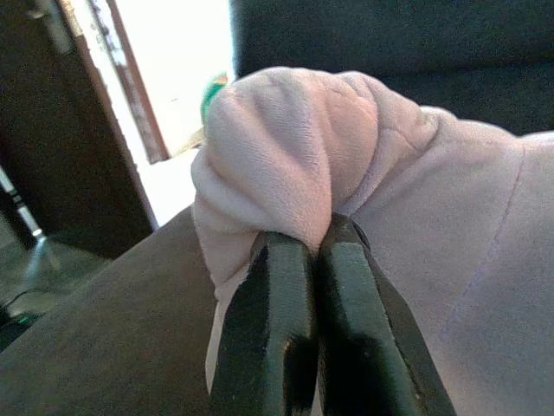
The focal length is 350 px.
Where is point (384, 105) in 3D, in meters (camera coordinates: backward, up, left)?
(-0.119, 0.034, -0.035)

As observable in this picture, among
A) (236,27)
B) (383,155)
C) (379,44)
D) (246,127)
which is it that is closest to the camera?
(246,127)

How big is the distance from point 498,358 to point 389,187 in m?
0.06

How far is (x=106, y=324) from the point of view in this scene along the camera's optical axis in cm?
39.3

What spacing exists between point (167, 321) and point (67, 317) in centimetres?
11.4

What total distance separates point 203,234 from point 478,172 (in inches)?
3.56

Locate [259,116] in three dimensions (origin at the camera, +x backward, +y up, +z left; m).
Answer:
(-0.093, 0.024, 0.006)

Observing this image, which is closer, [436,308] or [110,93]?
[436,308]

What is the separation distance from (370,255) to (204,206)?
54 millimetres

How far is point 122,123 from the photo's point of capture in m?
1.09

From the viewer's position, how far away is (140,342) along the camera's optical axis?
381 millimetres

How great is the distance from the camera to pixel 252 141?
88 millimetres

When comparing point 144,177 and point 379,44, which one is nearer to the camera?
point 379,44

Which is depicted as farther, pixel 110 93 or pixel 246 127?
pixel 110 93

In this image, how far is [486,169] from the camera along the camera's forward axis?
4.48 inches

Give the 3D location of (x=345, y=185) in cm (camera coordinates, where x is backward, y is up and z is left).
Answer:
(-10.8, 0.6, -2.0)

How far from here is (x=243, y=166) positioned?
0.09 metres

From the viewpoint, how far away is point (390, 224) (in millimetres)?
111

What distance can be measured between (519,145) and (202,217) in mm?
110

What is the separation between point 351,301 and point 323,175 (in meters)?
0.04

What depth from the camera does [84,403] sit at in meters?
0.33

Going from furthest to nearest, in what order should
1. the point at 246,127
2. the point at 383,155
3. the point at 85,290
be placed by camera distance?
the point at 85,290
the point at 383,155
the point at 246,127

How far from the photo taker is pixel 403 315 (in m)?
0.06
